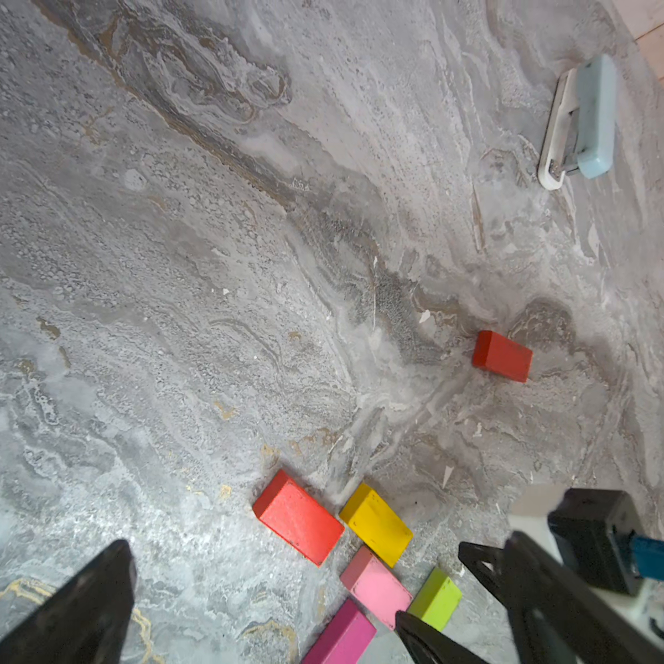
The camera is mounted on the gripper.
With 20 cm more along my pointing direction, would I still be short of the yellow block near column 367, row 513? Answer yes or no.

No

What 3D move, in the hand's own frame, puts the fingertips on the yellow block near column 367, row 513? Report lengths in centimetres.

It's 3.5 cm right, 13.4 cm down and 12.2 cm forward.

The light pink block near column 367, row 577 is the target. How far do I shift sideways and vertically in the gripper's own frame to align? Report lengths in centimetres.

Shift 3.5 cm right and 17.7 cm down.

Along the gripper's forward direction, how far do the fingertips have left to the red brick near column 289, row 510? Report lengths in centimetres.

10.2 cm forward.

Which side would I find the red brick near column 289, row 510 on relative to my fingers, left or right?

Left, that's it.

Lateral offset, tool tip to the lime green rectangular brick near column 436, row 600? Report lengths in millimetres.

96 mm right.

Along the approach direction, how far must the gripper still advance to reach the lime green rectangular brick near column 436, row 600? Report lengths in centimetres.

11.8 cm along the approach axis.

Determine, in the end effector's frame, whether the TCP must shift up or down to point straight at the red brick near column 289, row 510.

In gripper coordinates, the vertical direction toward the red brick near column 289, row 510 is down.

